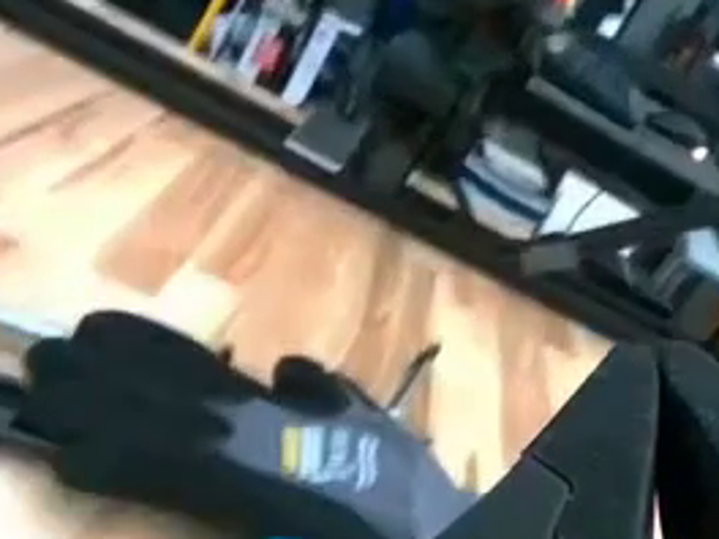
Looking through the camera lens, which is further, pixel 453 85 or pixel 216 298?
pixel 453 85

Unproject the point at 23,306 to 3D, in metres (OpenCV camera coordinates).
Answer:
(-0.154, 0.016, 0.460)

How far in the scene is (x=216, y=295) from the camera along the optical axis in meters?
0.548

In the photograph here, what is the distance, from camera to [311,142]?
782mm

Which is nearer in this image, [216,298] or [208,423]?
[208,423]

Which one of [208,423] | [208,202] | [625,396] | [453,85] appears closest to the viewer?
[625,396]

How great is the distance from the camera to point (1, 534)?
1.130 feet

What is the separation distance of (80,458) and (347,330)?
23.9 cm

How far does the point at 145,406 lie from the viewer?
0.380 m

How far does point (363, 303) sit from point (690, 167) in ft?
2.255

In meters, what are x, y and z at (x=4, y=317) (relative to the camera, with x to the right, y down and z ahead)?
(-0.149, 0.020, 0.423)

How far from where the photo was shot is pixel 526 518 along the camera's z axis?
6.1 centimetres

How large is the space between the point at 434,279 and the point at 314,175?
139 mm

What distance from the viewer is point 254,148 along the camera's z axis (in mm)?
764

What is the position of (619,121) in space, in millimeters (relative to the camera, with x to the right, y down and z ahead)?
(333, -192, 1091)

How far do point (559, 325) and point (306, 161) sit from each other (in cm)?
25.7

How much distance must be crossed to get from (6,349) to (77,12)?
45.9cm

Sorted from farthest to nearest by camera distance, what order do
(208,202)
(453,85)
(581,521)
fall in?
(453,85) → (208,202) → (581,521)

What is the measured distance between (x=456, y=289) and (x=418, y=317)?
8.3 centimetres

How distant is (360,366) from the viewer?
0.551 meters

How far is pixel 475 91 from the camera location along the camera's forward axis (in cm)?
72.6

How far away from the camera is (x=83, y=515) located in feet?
1.197

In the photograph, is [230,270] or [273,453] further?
[230,270]
